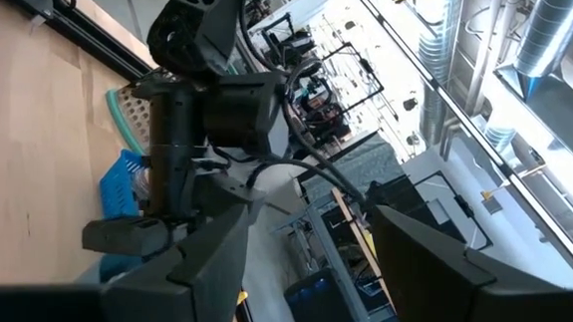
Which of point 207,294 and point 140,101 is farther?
point 140,101

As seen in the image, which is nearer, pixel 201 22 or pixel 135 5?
pixel 201 22

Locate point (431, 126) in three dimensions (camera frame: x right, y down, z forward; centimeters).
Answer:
(204.5, -48.9, 456.2)

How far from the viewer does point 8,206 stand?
0.289 metres

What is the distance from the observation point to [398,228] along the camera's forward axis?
3.43 inches

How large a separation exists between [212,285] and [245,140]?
8.70 inches

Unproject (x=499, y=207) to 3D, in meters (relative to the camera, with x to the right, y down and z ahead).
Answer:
(2.578, 0.568, 3.901)

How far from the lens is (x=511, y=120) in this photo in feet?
10.161

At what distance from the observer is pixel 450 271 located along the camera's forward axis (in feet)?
0.214

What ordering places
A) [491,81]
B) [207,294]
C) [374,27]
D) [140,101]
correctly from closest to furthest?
[207,294] < [140,101] < [491,81] < [374,27]

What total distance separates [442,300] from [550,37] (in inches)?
113.96

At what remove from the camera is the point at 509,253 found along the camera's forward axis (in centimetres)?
370.5

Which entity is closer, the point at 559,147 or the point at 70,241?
the point at 70,241

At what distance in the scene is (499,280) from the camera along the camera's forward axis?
0.197 feet

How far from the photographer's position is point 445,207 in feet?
12.598

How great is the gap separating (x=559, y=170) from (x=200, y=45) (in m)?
3.648

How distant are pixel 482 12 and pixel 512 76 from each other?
0.912m

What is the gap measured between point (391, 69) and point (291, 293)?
3.320m

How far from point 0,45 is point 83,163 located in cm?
16.7

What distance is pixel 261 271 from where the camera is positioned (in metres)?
2.696

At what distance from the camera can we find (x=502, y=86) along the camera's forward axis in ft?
9.616

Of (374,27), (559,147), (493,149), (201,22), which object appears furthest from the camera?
(374,27)

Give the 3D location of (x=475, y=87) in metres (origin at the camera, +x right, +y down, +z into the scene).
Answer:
(2.238, -0.871, 3.832)
